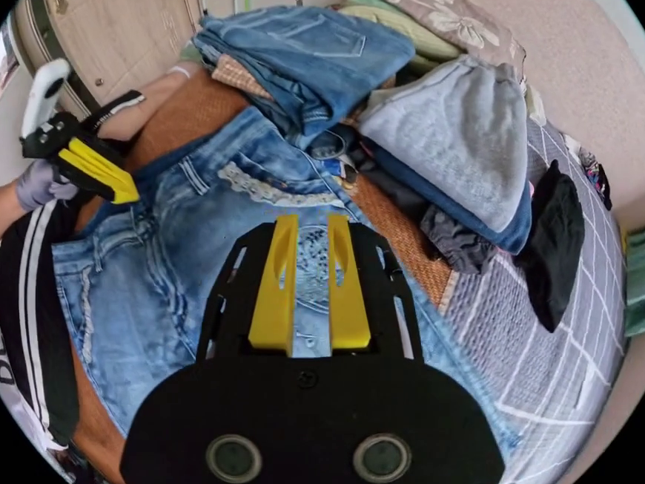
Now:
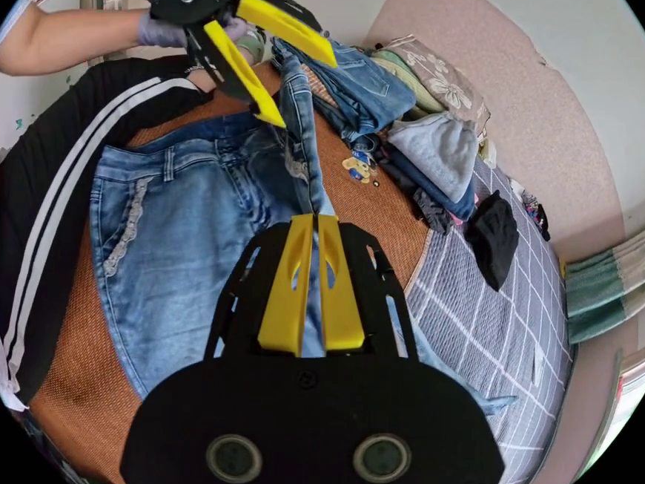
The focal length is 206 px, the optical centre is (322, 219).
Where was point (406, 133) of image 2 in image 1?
[388, 115]
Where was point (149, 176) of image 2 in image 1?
[88, 266]
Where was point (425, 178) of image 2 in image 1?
[439, 192]
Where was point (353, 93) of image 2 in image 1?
[291, 71]
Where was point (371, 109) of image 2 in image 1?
[320, 87]
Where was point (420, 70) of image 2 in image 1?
[412, 6]
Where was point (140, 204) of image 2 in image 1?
[87, 298]
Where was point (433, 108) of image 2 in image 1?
[444, 54]
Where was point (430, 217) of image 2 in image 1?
[452, 256]
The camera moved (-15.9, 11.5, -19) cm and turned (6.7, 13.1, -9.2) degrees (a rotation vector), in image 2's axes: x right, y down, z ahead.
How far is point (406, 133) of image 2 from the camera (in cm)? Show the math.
Same point in image 1: (388, 115)
Lens distortion: too large to triangulate
Estimated depth ≈ 44.7 cm
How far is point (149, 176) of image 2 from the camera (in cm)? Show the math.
Same point in image 1: (88, 266)
Lens distortion: too large to triangulate
Estimated depth ≈ 30.5 cm
